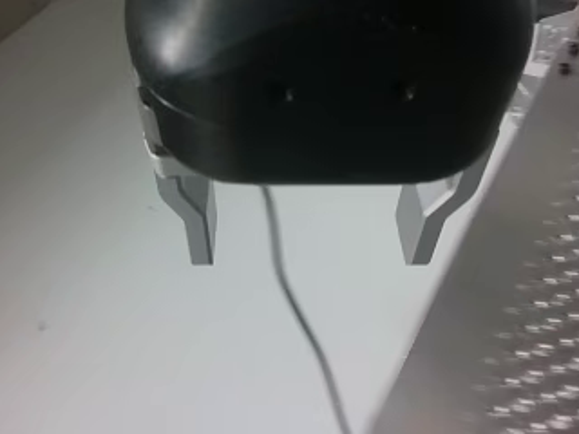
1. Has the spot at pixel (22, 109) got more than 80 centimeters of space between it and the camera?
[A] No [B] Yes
B
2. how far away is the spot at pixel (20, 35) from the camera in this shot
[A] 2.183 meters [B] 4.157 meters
A
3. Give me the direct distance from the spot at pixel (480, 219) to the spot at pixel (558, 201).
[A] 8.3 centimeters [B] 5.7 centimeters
B
